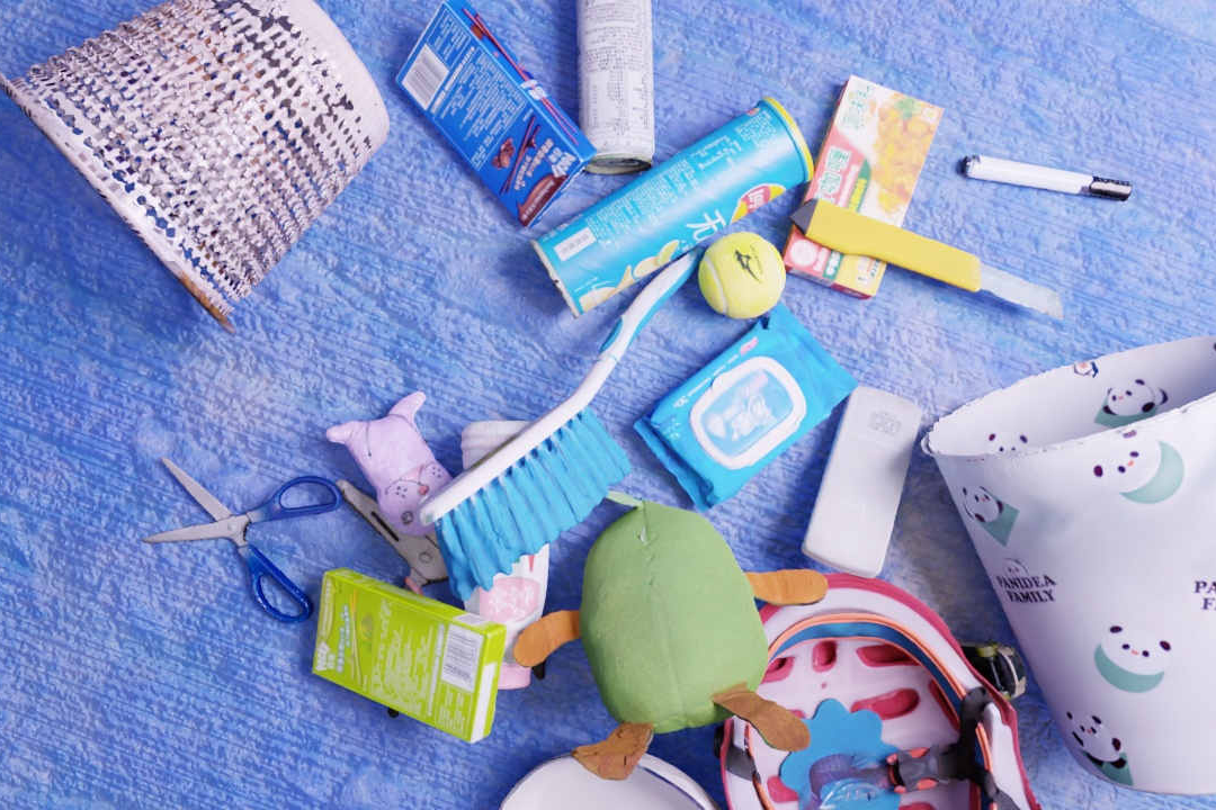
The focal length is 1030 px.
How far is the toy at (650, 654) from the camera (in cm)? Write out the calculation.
Edge pixels: (514, 656), (826, 579)
Actual size across the line of sight ≈ 22.3 cm
Apparent size = √((826 − 514)² + (656 − 579)²) = 321 px
Depth = focal length × actual size / apparent size = 1030 × 22.3 / 321 = 71.6 cm
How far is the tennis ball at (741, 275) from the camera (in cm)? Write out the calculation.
Edge pixels: (697, 274), (786, 274)
Actual size across the line of sight ≈ 6.7 cm
Apparent size = 786 − 697 = 89 px
Depth = focal length × actual size / apparent size = 1030 × 6.7 / 89 = 77.5 cm
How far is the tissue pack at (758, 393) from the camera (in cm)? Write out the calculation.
Edge pixels: (667, 471), (819, 343)
Actual size across the line of sight ≈ 15.2 cm
Apparent size = √((819 − 667)² + (471 − 343)²) = 199 px
Depth = focal length × actual size / apparent size = 1030 × 15.2 / 199 = 78.7 cm
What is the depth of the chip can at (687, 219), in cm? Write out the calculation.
Edge pixels: (553, 282), (799, 130)
Actual size across the line of sight ≈ 21.9 cm
Apparent size = √((799 − 553)² + (282 − 130)²) = 289 px
Depth = focal length × actual size / apparent size = 1030 × 21.9 / 289 = 78.1 cm
